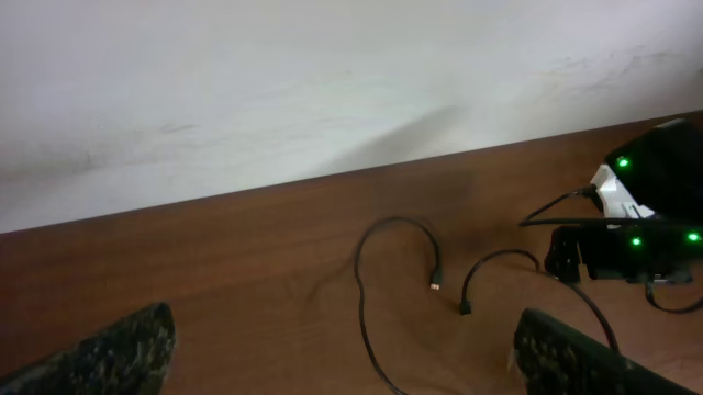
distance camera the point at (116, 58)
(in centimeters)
Around 32.7 cm

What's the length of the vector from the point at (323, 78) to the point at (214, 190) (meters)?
Around 0.267 m

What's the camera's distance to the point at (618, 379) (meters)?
Around 0.062 m

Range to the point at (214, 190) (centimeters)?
Around 56.1 cm

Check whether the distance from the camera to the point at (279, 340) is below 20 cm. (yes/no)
No

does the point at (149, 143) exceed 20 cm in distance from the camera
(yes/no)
Yes

